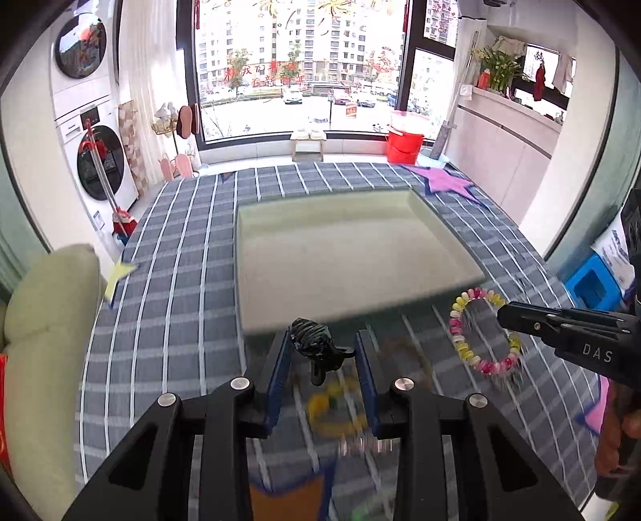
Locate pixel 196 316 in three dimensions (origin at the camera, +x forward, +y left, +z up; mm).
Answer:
(244, 139, -47)

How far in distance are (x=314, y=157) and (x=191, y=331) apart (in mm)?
1881

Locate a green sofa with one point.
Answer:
(48,321)

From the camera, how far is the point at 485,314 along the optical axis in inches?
10.21

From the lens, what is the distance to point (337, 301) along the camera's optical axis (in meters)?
0.26

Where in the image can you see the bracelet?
(461, 337)

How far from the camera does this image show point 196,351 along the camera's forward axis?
8.50 inches

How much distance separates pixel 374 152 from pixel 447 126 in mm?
716

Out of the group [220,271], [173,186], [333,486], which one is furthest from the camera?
[173,186]

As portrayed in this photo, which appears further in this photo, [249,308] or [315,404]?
[249,308]

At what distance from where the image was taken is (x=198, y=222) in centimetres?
35.6

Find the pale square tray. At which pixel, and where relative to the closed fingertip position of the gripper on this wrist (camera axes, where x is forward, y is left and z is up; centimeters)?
[281,257], offset (17.5, 5.2, 5.6)

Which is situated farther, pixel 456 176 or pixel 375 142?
pixel 375 142

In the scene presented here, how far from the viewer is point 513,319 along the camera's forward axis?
0.459ft

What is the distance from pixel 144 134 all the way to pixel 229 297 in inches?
72.99

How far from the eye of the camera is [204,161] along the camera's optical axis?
1.78m

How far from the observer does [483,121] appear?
1.34m

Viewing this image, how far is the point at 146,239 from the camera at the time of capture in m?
0.33

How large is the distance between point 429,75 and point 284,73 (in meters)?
1.24

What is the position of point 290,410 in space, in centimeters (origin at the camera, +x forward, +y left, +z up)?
(18.7, 2.8, -11.6)
